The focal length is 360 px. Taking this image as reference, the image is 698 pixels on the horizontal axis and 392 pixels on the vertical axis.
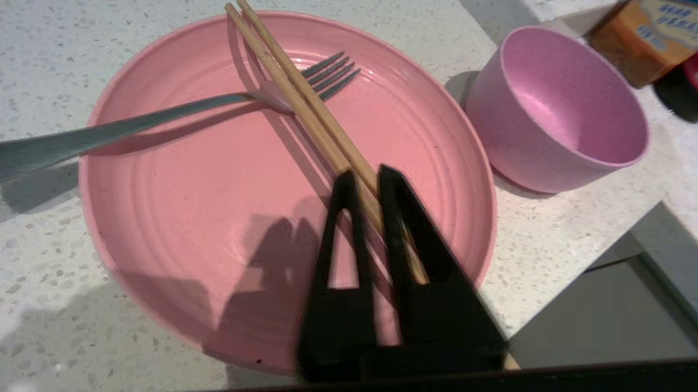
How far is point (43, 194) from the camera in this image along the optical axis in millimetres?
151

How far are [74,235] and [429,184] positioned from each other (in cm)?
17.3

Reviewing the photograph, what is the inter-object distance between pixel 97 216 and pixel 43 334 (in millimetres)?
48

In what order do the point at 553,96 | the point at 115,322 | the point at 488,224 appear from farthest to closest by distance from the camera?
the point at 553,96, the point at 488,224, the point at 115,322

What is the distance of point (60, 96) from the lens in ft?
0.565

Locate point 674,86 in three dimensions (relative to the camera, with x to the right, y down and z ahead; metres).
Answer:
(0.308, -0.107, 0.326)

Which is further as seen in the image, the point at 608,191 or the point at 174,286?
the point at 608,191

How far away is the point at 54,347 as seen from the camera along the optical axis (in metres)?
0.129

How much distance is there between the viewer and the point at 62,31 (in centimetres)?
18.8

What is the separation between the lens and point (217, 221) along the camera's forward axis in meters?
0.163

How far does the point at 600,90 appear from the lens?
235 mm

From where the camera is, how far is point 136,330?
5.48 inches

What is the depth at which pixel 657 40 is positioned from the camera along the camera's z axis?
0.299 meters

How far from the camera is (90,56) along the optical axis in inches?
7.33

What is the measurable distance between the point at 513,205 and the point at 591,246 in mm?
62

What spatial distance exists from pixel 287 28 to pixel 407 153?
0.102 metres

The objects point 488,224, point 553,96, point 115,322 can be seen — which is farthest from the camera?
point 553,96

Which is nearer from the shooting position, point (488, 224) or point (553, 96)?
point (488, 224)

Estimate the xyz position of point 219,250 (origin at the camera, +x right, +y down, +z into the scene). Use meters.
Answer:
(-0.059, 0.023, 0.160)

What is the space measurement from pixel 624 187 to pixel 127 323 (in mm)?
339

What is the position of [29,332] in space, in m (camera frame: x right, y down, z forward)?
(-0.118, 0.049, 0.129)

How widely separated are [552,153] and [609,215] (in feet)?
0.351

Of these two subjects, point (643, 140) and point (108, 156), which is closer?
point (108, 156)
